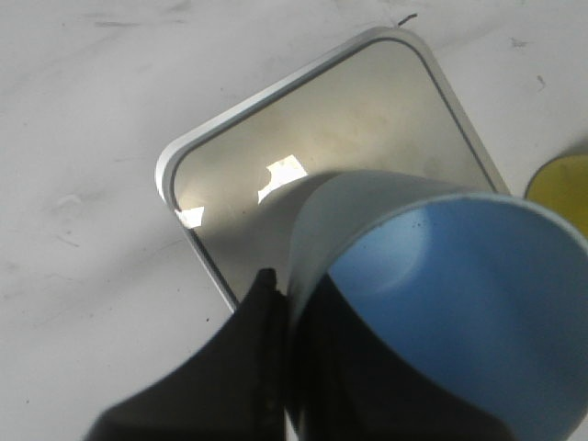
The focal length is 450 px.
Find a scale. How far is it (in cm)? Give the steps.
Pixel: (372, 106)
Opposite edges: (194, 247), (457, 100)
Size in the image = √((457 − 194)² + (247 − 100)²) = 301 px
Actual size ≈ 14.1 cm
Depth = focal length × actual size ÷ size in the image = 450 × 14.1 ÷ 301 = 21.1 cm
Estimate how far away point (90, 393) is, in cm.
23.0
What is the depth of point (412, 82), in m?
0.212
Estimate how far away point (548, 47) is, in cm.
26.4
